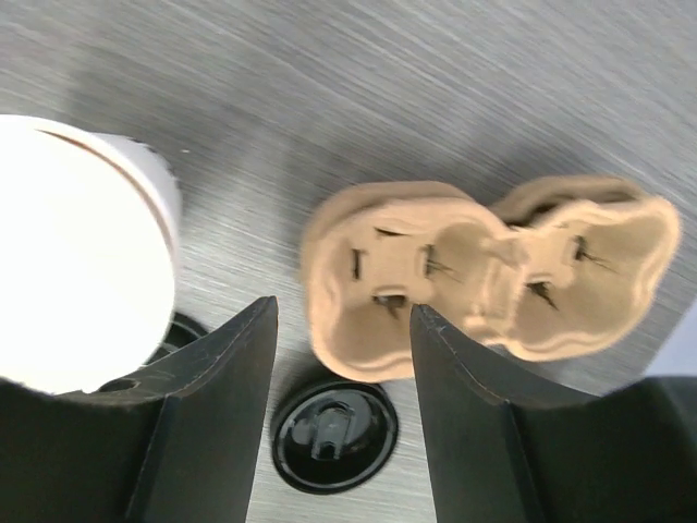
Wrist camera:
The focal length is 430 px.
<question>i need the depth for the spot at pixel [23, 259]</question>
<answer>4.7 in or so.</answer>
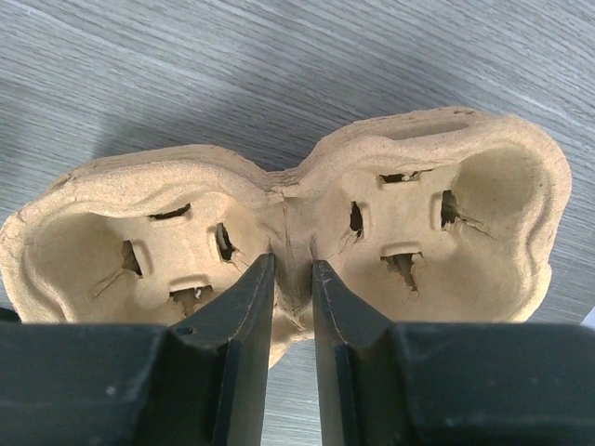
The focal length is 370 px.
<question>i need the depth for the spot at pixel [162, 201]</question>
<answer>5.4 in or so.</answer>
